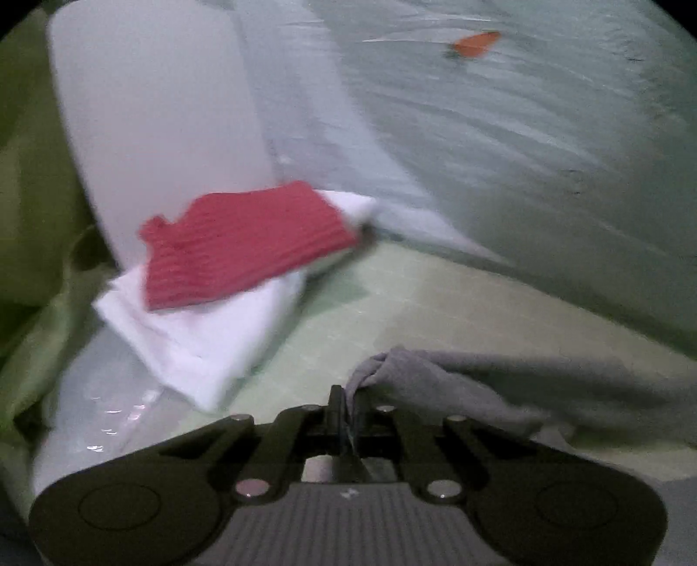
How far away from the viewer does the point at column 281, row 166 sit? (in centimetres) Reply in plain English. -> Its depth is about 57.2 cm.
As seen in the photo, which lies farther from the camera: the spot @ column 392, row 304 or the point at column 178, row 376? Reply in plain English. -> I think the spot @ column 392, row 304.
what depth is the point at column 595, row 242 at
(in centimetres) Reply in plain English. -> Somewhere near 27.9 cm.
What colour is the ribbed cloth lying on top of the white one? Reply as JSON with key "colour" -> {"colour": "red"}
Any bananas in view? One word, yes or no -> No
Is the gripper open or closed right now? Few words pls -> closed, or very nearly
